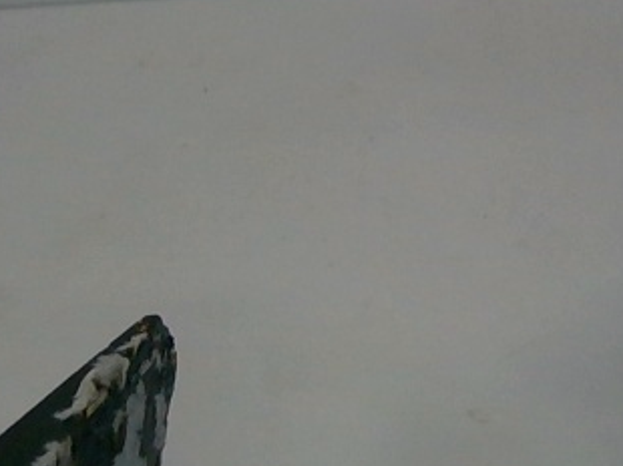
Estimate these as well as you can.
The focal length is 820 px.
Measured in 3D, the distance from the spot at 214,380 to the white table @ 386,161 is 122 millimeters.
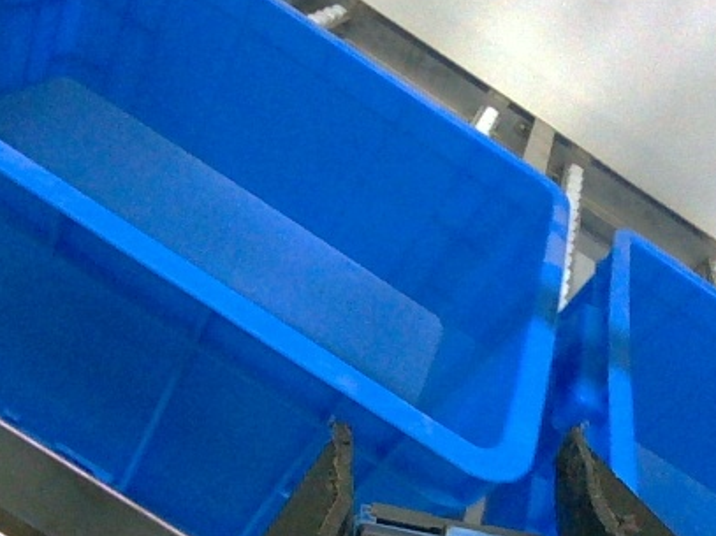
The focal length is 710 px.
Measured in 3D, the distance from the spot at 76,470 to the spot at 706,245 is 1100 millimeters.
